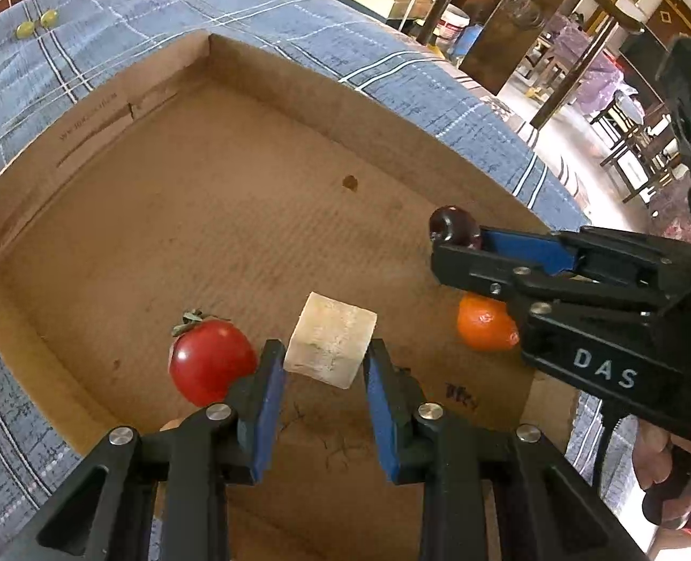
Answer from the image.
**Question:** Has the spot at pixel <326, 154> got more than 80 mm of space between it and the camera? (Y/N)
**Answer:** Y

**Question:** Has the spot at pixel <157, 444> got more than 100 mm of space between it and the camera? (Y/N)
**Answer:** N

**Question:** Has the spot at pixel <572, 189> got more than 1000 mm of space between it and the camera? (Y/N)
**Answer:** N

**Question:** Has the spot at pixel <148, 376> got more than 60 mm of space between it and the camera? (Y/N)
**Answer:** Y

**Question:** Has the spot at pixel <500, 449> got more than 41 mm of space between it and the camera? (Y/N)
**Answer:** Y

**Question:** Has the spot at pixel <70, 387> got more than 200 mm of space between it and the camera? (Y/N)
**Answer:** N

